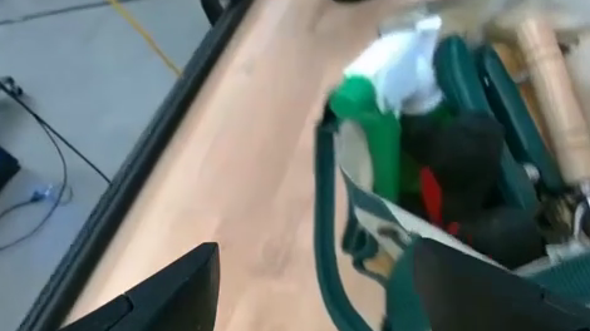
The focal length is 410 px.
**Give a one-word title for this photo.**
Bag

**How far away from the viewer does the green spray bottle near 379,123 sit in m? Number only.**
0.186

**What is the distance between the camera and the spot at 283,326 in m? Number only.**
0.285

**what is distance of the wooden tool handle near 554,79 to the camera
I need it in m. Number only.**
0.208

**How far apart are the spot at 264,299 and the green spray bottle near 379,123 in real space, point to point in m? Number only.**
0.178

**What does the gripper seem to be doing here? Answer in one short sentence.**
It seems to be reaching toward a bag full of items on a table.

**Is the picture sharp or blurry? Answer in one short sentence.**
The picture is blurry, with soft edges on most objects.

